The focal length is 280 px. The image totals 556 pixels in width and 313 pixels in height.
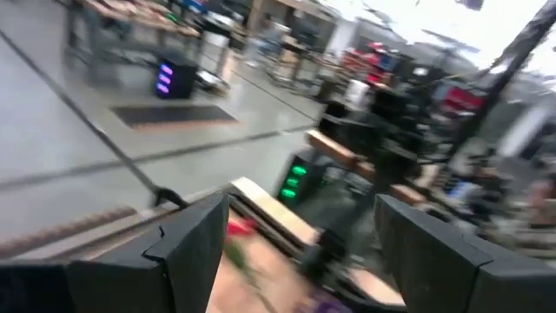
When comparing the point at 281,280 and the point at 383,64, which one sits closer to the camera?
the point at 281,280

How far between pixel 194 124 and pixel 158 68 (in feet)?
3.447

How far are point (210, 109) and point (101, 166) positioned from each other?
6.284ft

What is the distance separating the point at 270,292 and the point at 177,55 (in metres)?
3.507

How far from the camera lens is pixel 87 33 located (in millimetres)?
2923

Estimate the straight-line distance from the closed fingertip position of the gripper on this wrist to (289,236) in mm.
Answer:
770

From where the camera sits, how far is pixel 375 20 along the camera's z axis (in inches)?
184.52

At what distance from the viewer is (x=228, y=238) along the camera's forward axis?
29.38 inches

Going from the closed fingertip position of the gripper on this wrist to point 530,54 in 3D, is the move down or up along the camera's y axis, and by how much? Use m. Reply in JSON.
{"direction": "up", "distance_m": 0.458}

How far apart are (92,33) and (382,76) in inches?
163.54

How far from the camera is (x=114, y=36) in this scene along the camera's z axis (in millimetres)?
3038

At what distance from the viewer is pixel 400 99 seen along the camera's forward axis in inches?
17.42

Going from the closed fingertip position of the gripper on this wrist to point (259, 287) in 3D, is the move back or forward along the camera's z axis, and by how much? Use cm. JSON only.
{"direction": "forward", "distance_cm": 55.6}

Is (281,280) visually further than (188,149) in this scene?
No

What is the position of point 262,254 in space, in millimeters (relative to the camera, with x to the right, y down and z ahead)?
(-46, 258, 761)

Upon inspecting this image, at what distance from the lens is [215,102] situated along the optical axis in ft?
13.371

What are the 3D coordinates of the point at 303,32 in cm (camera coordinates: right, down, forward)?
(45.4, -239.7, 532.8)

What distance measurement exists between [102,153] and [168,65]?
1553mm

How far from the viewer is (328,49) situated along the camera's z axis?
523.8cm

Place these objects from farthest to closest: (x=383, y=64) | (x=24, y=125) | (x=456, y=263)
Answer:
(x=383, y=64) → (x=24, y=125) → (x=456, y=263)

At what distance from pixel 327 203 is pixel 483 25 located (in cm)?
371.5

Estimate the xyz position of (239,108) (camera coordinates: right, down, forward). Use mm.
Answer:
(-612, -767, 4271)

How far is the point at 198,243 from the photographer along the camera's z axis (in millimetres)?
86

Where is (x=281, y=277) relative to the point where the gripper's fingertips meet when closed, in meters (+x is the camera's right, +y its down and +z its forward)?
(-0.007, 0.284, 0.607)

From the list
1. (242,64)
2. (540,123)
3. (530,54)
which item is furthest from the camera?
(242,64)

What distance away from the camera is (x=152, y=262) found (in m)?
0.061

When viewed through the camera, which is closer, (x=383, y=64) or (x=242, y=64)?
(x=383, y=64)
